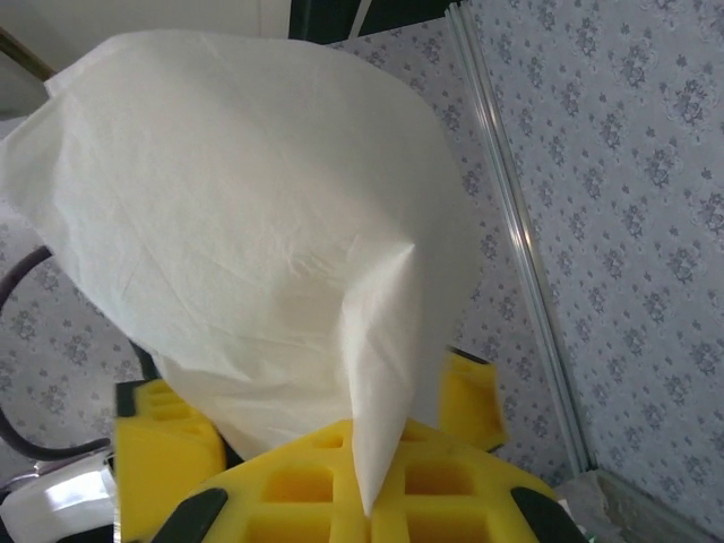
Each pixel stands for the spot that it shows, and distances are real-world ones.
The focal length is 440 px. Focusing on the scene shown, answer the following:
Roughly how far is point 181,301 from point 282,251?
29mm

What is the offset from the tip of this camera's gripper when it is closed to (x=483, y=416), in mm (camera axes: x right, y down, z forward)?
(44, 19, 73)

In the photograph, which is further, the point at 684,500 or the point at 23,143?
the point at 684,500

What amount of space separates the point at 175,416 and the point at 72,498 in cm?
31.4

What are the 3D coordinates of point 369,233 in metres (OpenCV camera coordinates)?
(0.001, -0.006, 0.075)

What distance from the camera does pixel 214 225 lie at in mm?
87

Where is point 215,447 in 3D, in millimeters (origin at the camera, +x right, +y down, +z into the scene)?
(-40, 48, 119)

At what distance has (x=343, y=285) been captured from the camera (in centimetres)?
8.0

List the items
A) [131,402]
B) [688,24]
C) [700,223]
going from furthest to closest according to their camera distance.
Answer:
[700,223]
[688,24]
[131,402]

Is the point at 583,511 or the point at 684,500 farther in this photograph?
the point at 583,511

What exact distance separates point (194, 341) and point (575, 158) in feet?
2.374

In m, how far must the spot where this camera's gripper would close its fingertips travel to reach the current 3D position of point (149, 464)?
0.069

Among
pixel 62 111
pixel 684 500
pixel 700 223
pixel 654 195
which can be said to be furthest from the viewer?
pixel 684 500

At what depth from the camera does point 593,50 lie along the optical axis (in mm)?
592

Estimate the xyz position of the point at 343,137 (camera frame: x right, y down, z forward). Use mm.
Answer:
(-4, -25, 83)

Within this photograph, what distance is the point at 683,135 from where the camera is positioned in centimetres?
51.1

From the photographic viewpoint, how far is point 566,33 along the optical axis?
0.625 m

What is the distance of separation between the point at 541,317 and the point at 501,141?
13.85 inches

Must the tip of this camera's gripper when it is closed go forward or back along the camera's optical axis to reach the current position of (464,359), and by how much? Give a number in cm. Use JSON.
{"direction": "forward", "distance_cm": 10.9}

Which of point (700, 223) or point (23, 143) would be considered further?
point (700, 223)

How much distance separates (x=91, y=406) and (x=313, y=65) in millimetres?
818

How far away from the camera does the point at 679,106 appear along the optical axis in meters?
0.507

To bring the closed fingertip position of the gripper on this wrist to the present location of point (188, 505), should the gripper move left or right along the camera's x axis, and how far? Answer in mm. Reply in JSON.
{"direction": "left", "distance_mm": 25}

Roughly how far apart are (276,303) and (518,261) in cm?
85.6

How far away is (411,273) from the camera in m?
0.069

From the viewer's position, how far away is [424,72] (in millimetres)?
833

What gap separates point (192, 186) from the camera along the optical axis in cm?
8.7
